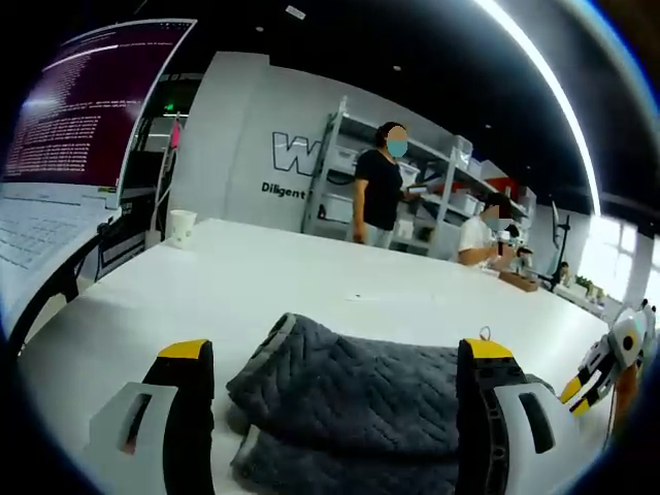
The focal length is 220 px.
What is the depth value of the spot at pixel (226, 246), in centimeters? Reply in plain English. The camera is separated from the spot at pixel (226, 246) by 54.8 centimeters.
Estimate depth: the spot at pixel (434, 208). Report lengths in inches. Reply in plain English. The depth of the spot at pixel (434, 208) is 117.9 inches.
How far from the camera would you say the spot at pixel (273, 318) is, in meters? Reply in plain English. The depth of the spot at pixel (273, 318) is 0.292 meters.
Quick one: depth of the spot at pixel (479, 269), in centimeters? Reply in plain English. The distance from the camera to the spot at pixel (479, 269) is 124.3 centimeters.
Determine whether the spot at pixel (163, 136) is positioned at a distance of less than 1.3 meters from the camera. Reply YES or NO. NO
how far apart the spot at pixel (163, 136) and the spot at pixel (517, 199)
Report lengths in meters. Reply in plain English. A string stretched from the spot at pixel (163, 136) to the spot at pixel (517, 199) would measure 6.798 meters.
